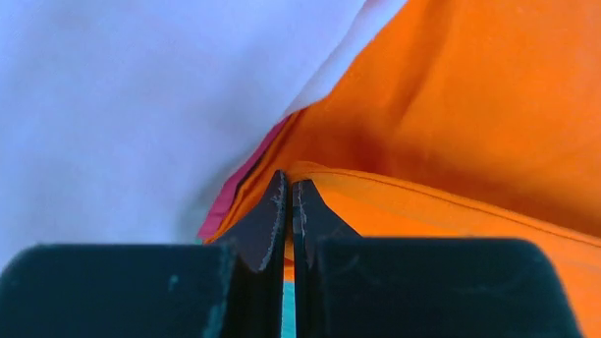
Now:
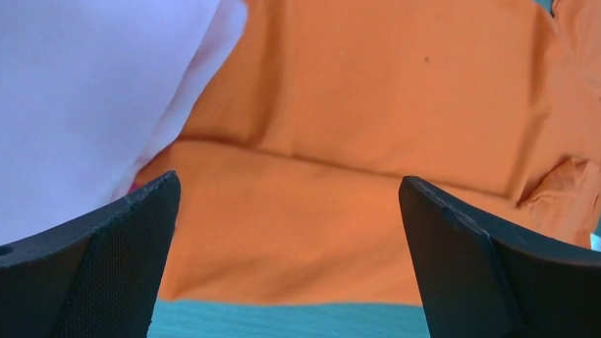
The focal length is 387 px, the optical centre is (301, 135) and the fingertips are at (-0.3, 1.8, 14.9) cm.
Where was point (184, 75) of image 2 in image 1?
[358, 14]
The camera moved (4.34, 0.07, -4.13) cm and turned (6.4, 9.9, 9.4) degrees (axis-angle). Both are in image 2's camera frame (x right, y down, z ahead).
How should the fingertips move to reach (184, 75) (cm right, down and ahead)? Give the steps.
Match in image 1: (358, 14)
Lens distortion: small
Without the rotation = (358, 14) rotated by (-6.4, -9.9, -9.4) degrees = (274, 59)
Parallax in x = 274 - 184 = 90 px
Pixels from centre = 274 - 301 = -27 px
Depth = (focal length * move right - pixels from centre * move ahead) / parallax = (387 * 4.34 - (-27) * (-4.13)) / 90 = (1679.58 - 111.51) / 90 = 1568.07 / 90 = 17.4 cm
Right of the camera = (x - centre x) * depth / focal length = (184 - 301) * 17.4 / 387 = -5.3 cm
Down from the camera = (y - centre y) * depth / focal length = (75 - 135) * 17.4 / 387 = -2.7 cm
From the fingertips = (right, down, depth) - fingertips = (-5.3, -2.7, 17.4) - (-0.3, 1.8, 14.9) = (-5.0, -4.5, 2.5) cm
Would closing now pinch that exact spot? no
